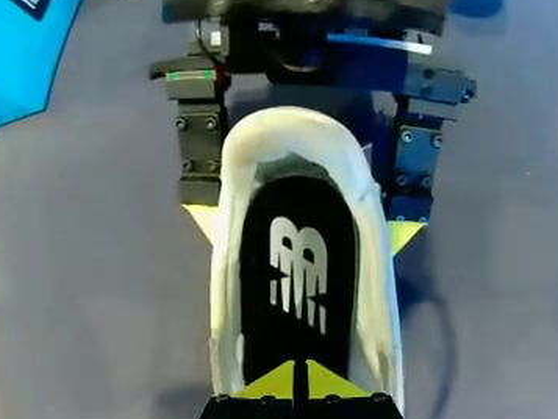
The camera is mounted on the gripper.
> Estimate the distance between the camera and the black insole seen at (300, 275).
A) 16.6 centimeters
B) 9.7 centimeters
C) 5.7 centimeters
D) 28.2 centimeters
A) 16.6 centimeters
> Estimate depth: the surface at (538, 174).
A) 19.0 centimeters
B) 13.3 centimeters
A) 19.0 centimeters
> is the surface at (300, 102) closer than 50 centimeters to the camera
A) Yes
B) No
A) Yes
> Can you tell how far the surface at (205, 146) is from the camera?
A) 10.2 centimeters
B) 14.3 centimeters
B) 14.3 centimeters
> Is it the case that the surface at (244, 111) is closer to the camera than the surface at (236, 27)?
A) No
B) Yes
A) No
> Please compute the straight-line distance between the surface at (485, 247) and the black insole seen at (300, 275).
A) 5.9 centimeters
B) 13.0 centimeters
B) 13.0 centimeters
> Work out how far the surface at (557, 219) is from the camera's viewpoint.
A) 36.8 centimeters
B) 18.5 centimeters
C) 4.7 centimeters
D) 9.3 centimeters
B) 18.5 centimeters
